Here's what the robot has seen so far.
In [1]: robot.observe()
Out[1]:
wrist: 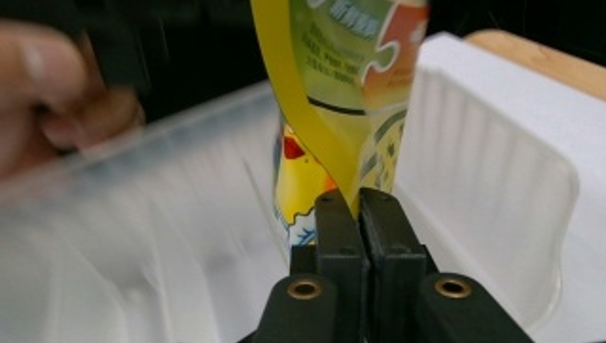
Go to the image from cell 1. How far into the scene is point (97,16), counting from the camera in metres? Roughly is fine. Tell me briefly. Maybe 0.13 m.
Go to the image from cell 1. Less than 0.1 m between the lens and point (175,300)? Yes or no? no
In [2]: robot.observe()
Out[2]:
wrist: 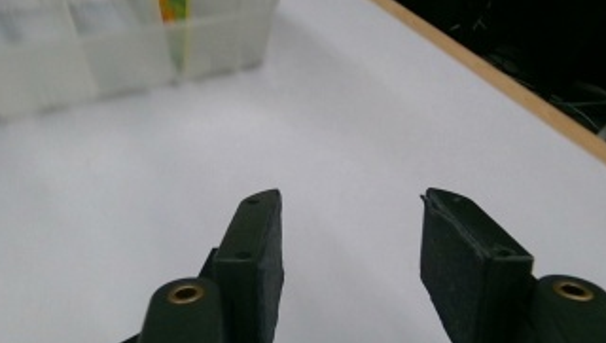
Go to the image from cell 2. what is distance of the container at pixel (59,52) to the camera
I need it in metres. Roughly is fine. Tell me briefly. Maybe 0.24 m.
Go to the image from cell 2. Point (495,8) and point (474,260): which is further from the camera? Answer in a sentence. Point (495,8) is the more distant one.
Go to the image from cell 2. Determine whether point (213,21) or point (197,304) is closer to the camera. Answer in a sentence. I'd say point (197,304).
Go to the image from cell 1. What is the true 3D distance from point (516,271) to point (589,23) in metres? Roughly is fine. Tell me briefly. Just about 1.35 m.
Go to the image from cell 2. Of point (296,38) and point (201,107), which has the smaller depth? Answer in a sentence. It looks like point (201,107) is nearer.
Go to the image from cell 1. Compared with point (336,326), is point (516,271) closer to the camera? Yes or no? no
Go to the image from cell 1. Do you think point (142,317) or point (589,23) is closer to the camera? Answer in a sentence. Pretty sure it's point (142,317).
